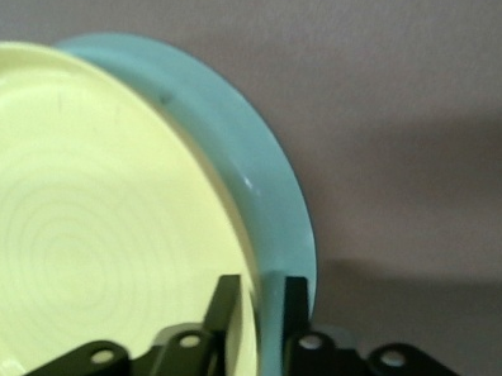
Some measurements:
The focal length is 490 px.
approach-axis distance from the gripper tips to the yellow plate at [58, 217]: 0.04 m
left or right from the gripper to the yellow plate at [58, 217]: left
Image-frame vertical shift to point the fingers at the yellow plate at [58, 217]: up
